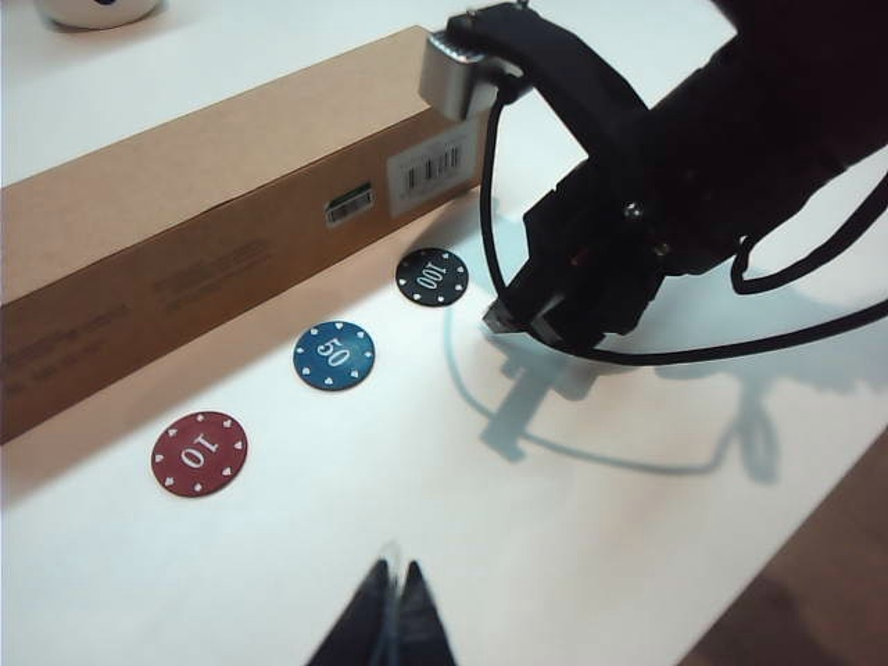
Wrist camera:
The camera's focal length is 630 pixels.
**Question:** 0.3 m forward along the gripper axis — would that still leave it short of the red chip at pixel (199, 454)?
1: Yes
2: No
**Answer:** 2

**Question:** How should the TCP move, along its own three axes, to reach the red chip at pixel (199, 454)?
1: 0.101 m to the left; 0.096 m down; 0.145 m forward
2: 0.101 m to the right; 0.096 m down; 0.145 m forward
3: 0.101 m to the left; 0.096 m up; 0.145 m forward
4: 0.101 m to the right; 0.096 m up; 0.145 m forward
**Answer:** 1

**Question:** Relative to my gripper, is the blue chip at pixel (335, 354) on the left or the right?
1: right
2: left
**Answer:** 2

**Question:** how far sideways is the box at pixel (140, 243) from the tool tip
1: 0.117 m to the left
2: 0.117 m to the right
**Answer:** 1

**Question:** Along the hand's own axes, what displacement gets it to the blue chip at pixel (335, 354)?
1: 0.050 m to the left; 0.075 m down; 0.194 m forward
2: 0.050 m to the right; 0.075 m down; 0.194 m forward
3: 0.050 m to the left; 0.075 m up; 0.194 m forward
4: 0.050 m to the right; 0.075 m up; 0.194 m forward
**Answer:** 1

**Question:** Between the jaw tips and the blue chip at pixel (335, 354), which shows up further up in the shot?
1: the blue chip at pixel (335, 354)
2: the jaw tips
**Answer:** 1

